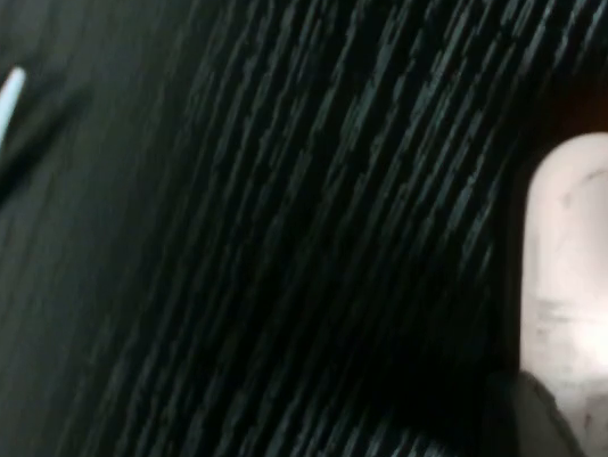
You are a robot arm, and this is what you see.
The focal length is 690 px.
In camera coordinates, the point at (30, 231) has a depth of ten centimetres.
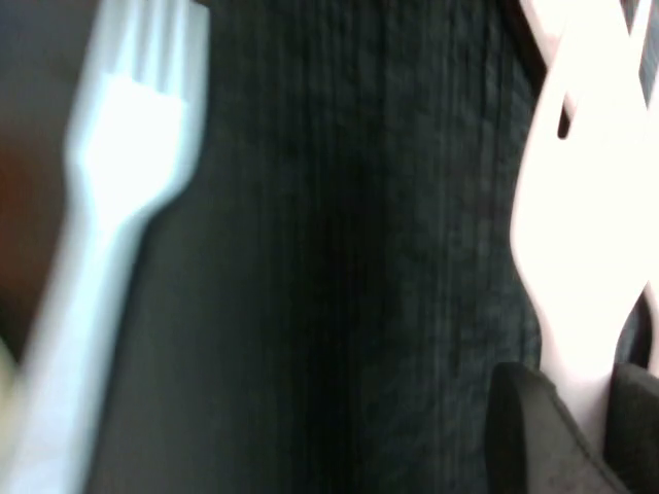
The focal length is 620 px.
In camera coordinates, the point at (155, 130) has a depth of sixteen centimetres.
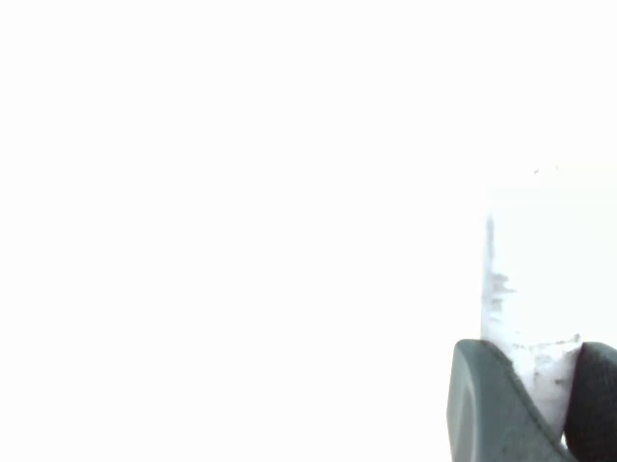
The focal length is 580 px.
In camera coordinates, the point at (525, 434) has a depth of eight centimetres.
